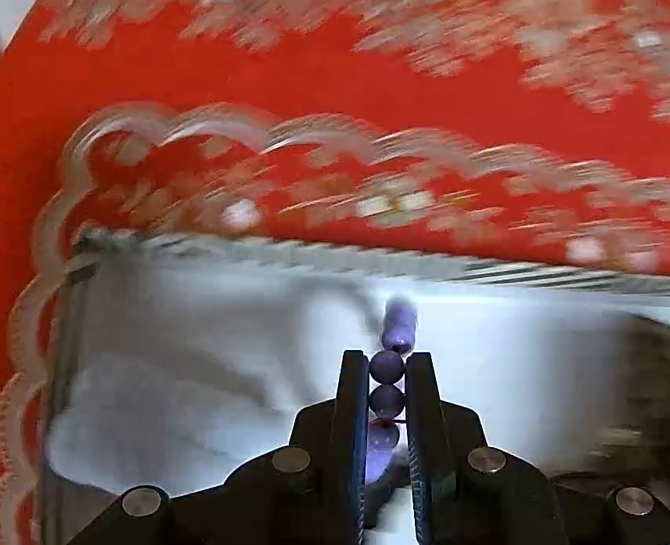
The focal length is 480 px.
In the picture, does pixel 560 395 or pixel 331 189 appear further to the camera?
pixel 331 189

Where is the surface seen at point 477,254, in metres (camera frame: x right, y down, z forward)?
(0.065, -0.008, 0.215)

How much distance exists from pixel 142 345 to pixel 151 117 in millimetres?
116

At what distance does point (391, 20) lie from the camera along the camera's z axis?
262 millimetres

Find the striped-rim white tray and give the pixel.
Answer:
(546,283)

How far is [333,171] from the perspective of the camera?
223 millimetres

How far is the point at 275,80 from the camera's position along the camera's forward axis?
239mm

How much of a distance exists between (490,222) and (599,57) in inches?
6.80

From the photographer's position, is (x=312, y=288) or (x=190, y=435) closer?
(x=190, y=435)

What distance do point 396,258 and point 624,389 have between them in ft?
0.430

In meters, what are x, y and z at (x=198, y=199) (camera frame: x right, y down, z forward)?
(-0.063, -0.033, 0.213)

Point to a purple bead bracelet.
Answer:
[390,369]

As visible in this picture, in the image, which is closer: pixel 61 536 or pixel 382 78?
pixel 61 536

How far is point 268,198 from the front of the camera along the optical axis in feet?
0.709

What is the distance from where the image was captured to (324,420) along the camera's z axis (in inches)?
3.79

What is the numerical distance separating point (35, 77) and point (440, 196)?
0.245m

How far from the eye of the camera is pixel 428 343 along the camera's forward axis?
7.66 inches

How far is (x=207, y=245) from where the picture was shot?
169mm

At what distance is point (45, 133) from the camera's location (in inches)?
8.64
